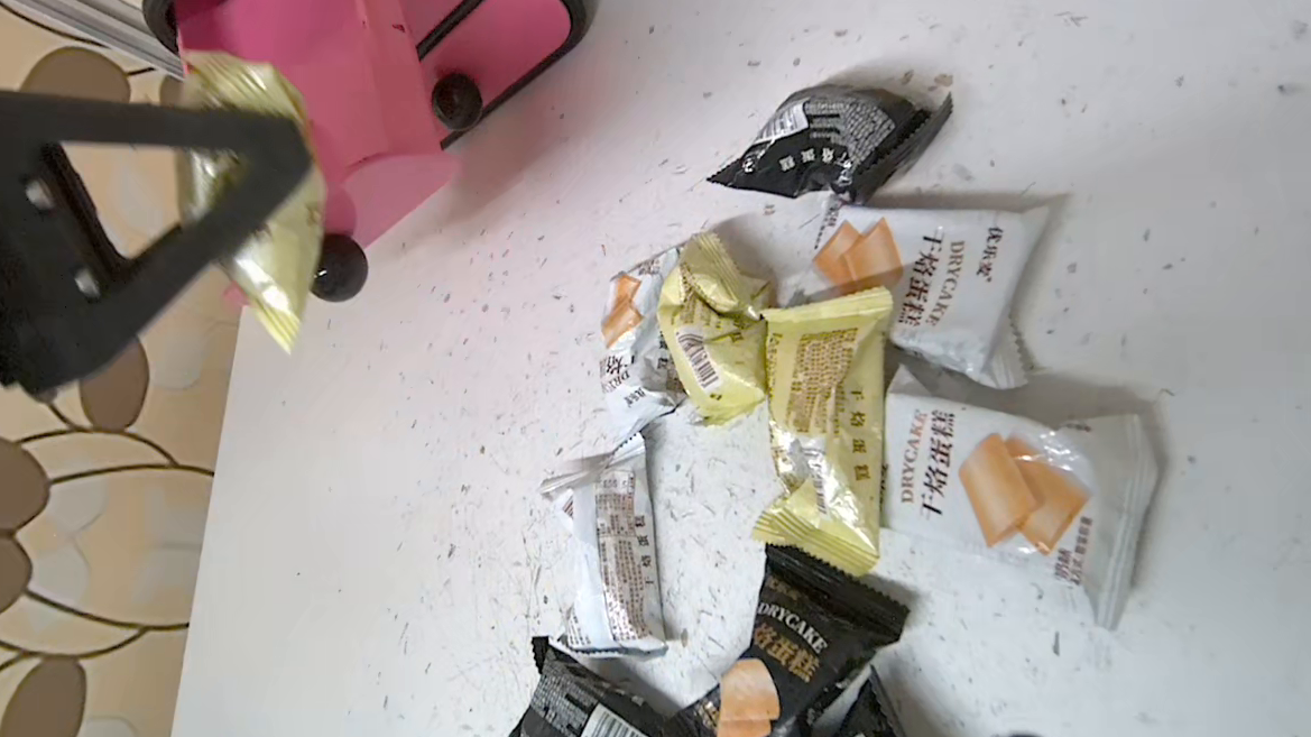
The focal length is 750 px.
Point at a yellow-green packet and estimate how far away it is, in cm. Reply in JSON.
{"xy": [711, 302], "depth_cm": 30.1}
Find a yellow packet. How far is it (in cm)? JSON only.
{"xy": [823, 339], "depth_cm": 25.8}
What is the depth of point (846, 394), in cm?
24.9
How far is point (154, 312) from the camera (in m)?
0.20
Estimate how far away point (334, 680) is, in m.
0.47
